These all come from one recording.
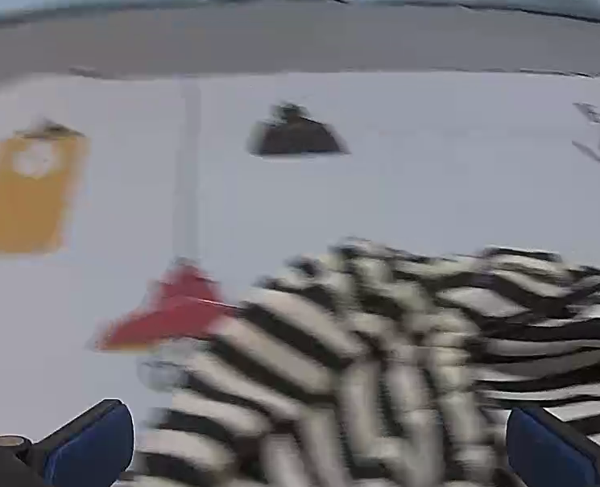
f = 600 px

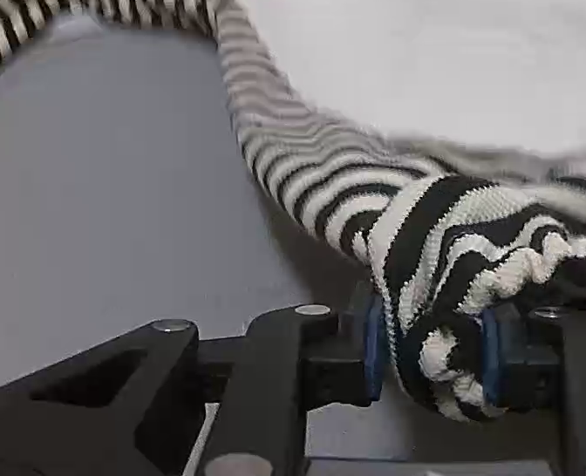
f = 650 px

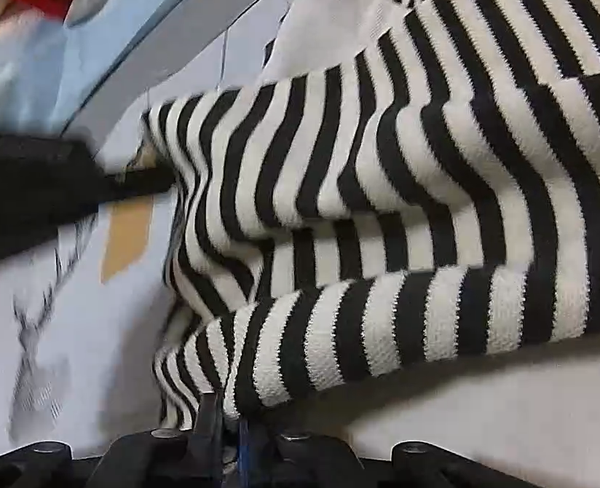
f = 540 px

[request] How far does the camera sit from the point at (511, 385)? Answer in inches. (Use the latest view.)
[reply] 5.4in.
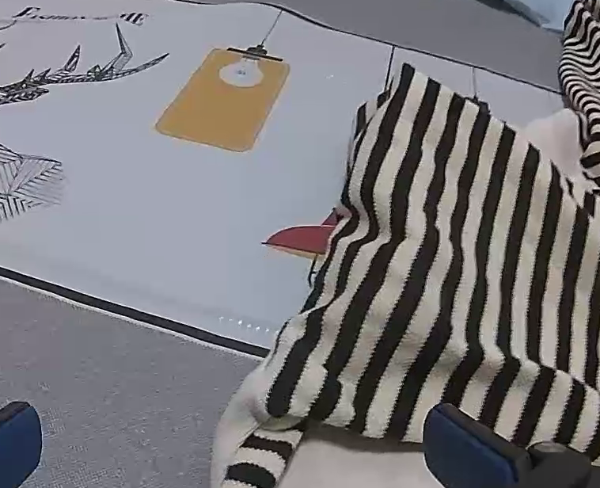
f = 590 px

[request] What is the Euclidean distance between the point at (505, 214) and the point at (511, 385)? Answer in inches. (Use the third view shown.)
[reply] 1.8in.
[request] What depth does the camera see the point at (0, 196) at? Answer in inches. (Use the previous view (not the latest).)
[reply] 6.8in.
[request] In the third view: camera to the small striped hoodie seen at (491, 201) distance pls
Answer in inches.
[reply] 5.9in.
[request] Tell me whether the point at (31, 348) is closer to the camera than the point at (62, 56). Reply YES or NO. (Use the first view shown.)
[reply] YES.
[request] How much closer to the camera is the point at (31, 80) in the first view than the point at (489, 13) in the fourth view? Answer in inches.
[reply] 5.0in.
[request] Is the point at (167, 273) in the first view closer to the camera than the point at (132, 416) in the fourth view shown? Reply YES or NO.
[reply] NO.
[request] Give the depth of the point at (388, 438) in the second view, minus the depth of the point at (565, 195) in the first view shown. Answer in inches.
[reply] -4.1in.
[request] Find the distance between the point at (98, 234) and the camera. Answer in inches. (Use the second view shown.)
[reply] 12.9in.
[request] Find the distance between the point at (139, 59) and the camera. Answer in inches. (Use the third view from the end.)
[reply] 15.4in.
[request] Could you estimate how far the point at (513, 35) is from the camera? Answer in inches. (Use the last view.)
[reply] 21.2in.
